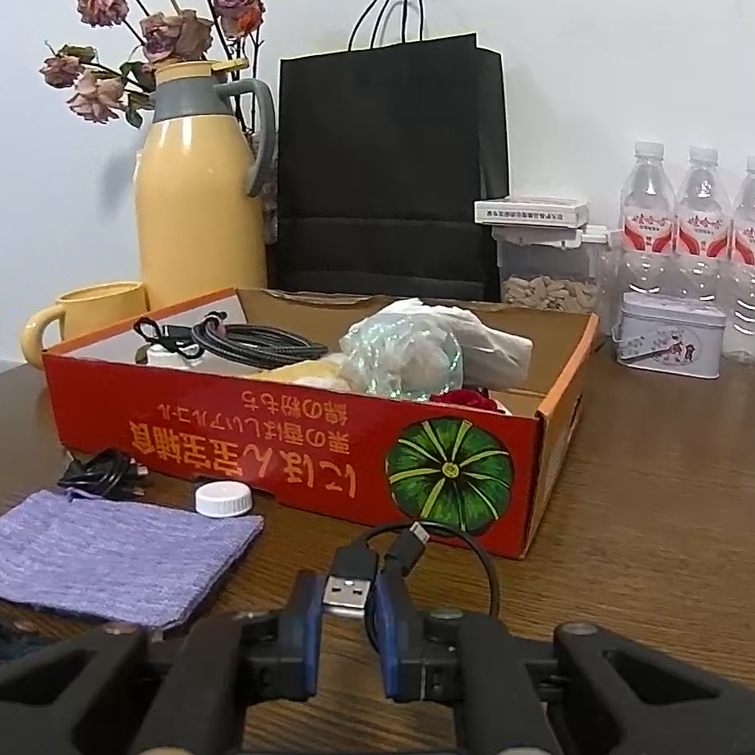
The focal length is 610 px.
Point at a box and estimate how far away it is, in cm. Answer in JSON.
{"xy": [353, 458], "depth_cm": 28.7}
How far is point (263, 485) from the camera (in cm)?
32.3
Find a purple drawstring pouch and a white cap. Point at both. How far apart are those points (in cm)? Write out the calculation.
Purple drawstring pouch: pixel (130, 561), depth ≈ 26.5 cm
White cap: pixel (216, 499), depth ≈ 30.5 cm
Offset in the image plane ≈ 4.2 cm
Depth offset = 30.5 - 26.5 = 4.0 cm
Distance = √(offset in the image plane² + depth offset²) = √(4.2² + 4.0²) = 5.8 cm
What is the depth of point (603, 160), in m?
0.60
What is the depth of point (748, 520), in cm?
28.6
